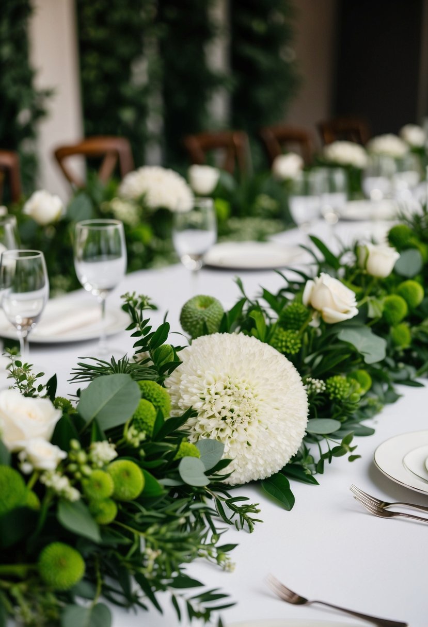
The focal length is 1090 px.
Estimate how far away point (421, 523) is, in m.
1.24
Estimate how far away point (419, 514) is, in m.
1.25
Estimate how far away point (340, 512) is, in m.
1.25
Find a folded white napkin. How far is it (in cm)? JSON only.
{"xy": [66, 318], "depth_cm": 176.9}
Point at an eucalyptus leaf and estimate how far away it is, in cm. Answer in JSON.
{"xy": [109, 400], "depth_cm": 115.7}
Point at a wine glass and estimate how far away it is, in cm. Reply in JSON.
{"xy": [100, 261], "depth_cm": 160.3}
